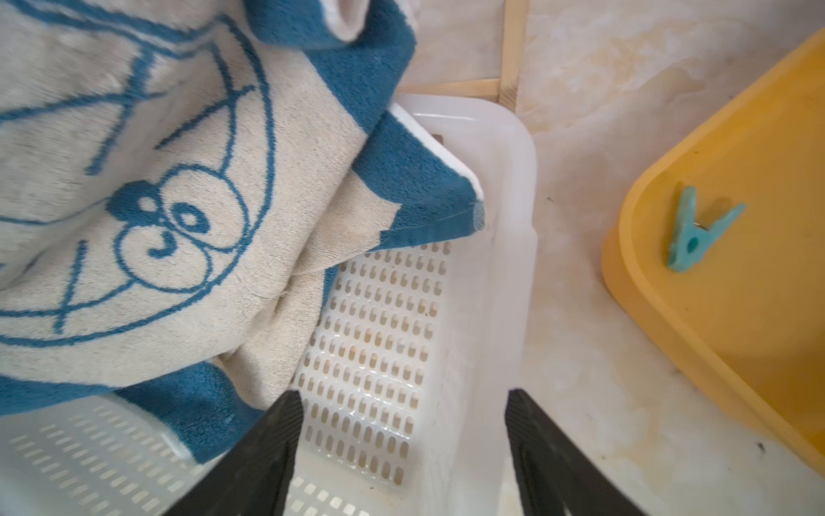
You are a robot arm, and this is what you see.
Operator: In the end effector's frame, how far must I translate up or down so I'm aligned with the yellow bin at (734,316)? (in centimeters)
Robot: Down by 2.8 centimeters.
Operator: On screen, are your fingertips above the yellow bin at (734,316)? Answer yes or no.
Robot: No.
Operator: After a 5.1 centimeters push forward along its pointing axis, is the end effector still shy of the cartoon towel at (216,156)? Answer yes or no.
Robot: Yes.
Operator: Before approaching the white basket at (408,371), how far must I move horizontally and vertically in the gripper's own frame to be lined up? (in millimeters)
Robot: Right by 3 millimeters, then down by 96 millimeters.
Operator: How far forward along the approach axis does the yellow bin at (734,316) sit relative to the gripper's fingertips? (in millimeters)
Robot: 82 millimeters.
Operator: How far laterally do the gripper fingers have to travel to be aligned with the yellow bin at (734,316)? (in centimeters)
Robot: Right by 20.5 centimeters.
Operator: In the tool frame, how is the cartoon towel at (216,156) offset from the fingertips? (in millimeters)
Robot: Left by 86 millimeters, then up by 64 millimeters, then forward by 71 millimeters.
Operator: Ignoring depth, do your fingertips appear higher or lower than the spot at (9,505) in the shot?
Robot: Higher.
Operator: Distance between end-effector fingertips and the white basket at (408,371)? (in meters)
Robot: 0.139 meters.
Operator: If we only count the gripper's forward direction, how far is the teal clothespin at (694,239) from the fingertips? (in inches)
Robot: 4.3 inches.
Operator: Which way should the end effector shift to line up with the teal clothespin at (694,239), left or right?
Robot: Right.
